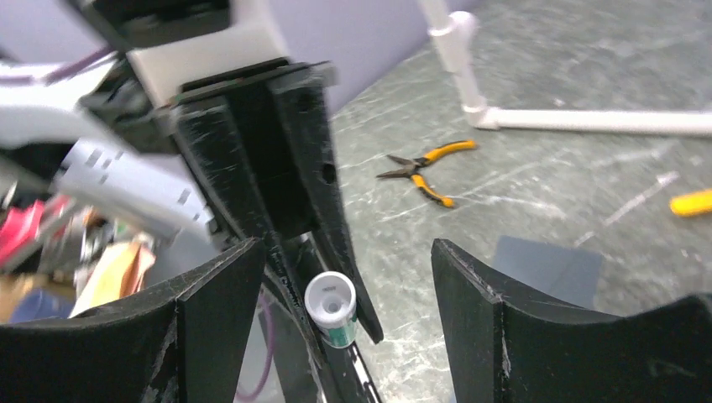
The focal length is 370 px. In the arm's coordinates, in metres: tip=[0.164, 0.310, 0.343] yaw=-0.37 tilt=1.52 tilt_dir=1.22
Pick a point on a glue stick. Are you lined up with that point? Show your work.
Glue stick: pixel (330, 295)
Going straight down, the gripper lands at: (492, 386)
Offset right in the picture ≈ -0.013 m
Offset up in the picture ≈ -0.016 m (as if seen from straight overhead; perspective puts the point's pixel above the landing spot)
Picture right, in the arm's axes = (cos(yaw), sin(yaw)) = (cos(-0.37), sin(-0.37)) = (0.932, -0.362)
Picture up, in the arm's axes = (-sin(yaw), cos(yaw)) = (0.362, 0.932)
Move = offset right * picture right + offset up * picture up = -0.013 * (0.932, -0.362) + (-0.016) * (0.362, 0.932) = (-0.018, -0.010) m
Goal = tip + move = (0.164, 0.310) + (-0.018, -0.010) = (0.146, 0.300) m
Distance to move = sqrt((-0.018)^2 + (-0.010)^2) = 0.021 m
Lined up (within 0.02 m)? 0.021 >= 0.02, so no
